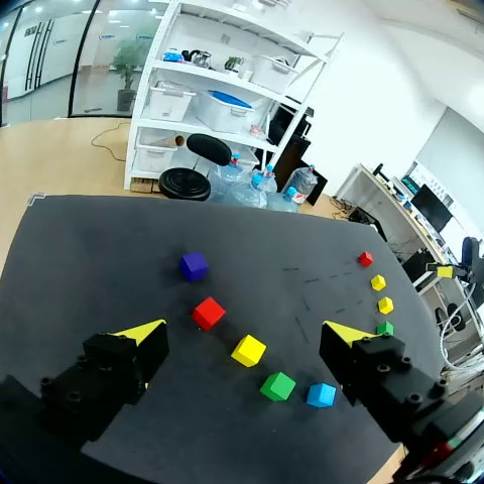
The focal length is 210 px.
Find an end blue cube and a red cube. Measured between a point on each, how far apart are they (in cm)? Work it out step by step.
End blue cube: at (195, 266), depth ≈ 30.2 cm
Red cube: at (208, 313), depth ≈ 26.1 cm
Difference across the image ≈ 6.2 cm
Depth difference = 30.2 - 26.1 = 4.1 cm
Total distance = √(difference across the image² + depth difference²) = √(6.2² + 4.1²) = 7.4 cm
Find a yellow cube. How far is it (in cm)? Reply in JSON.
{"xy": [248, 353], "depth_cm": 24.4}
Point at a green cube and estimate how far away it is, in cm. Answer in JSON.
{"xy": [277, 387], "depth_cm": 22.3}
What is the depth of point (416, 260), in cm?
179.6
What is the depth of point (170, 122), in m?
1.146
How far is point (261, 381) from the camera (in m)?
0.250
